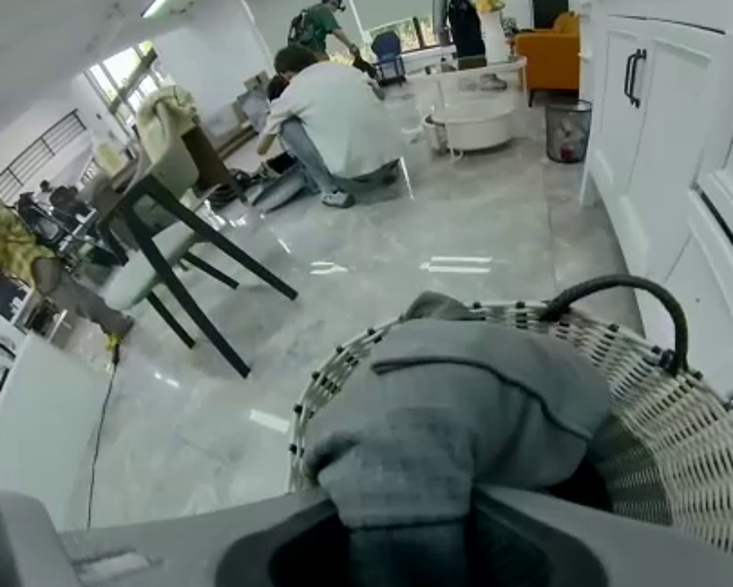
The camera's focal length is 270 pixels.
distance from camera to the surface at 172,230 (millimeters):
921
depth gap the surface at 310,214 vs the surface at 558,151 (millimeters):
452
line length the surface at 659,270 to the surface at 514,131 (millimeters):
1413
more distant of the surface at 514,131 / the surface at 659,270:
surface at 514,131
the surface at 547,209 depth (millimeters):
925
